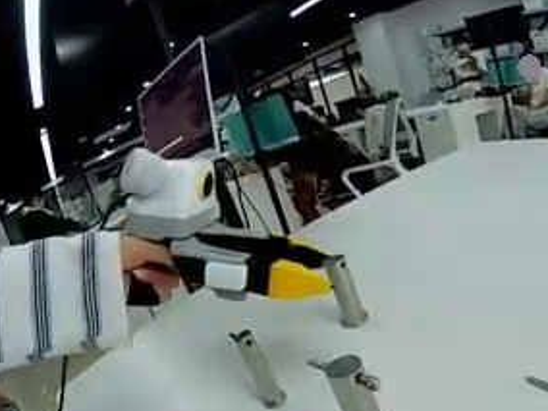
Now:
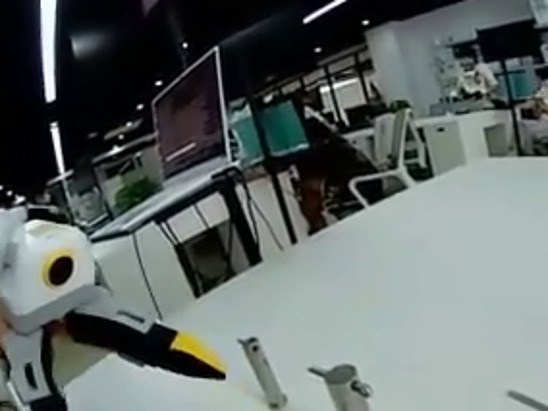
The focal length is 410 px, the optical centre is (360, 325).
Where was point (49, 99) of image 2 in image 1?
[36, 104]
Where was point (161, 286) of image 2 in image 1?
hidden
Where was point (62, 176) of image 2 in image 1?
[54, 182]
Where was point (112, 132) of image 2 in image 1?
[102, 135]
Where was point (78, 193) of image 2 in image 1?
[70, 199]
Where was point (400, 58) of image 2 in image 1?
[389, 49]
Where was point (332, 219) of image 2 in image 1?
[325, 210]
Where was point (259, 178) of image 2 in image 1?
[250, 173]
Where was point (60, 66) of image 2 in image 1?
[46, 70]
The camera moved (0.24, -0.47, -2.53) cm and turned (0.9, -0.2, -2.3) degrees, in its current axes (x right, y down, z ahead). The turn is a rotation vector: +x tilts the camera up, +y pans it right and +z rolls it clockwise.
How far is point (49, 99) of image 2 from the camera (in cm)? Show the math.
Match in image 1: (36, 104)
Lens distortion: too large to triangulate
Estimated depth ≈ 287.8 cm
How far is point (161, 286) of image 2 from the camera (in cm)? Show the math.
Match in image 1: hidden, so can't triangulate
Estimated depth ≈ 175.9 cm
